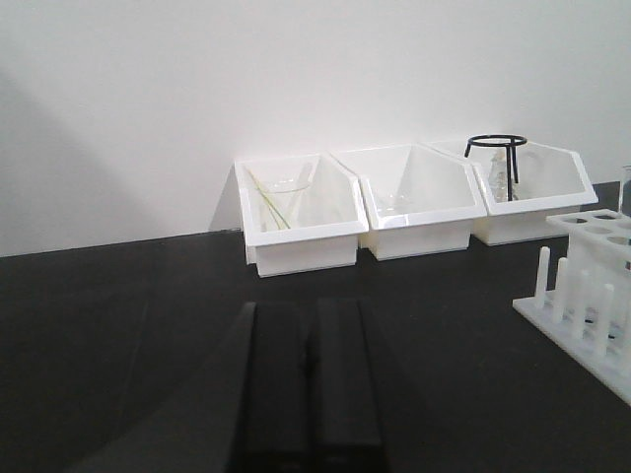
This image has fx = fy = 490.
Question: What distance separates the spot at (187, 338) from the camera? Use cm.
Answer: It's roughly 50.1 centimetres from the lens.

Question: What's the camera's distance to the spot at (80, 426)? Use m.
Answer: It's 0.391 metres away.

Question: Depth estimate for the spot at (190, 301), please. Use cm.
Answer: The spot at (190, 301) sits about 57.8 centimetres away.

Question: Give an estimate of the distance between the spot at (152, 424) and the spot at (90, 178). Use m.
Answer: About 0.756 metres.

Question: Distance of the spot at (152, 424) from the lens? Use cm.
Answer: 7.0 centimetres from the camera.

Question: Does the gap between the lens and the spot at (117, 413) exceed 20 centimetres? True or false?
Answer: true

